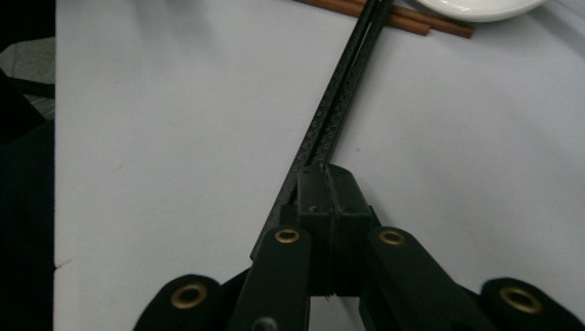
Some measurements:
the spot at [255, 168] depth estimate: 12.4 centimetres.
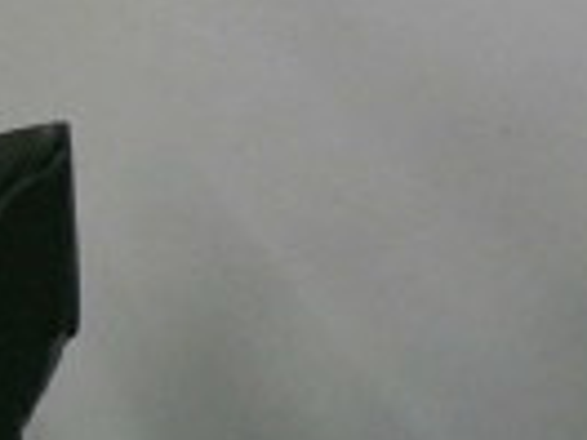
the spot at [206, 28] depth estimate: 15.9 centimetres.
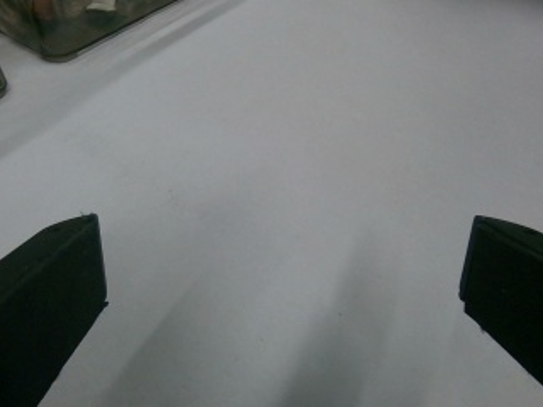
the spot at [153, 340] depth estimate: 11.4 centimetres.
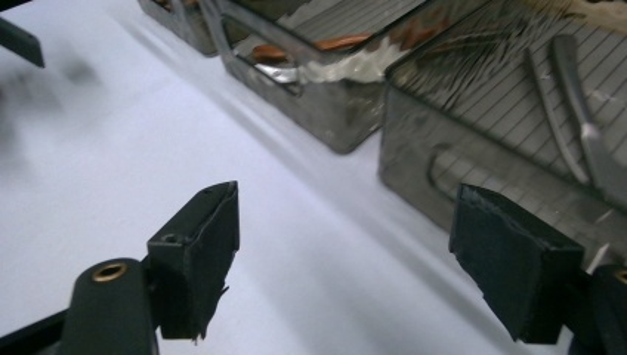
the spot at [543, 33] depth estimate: 26.0 centimetres.
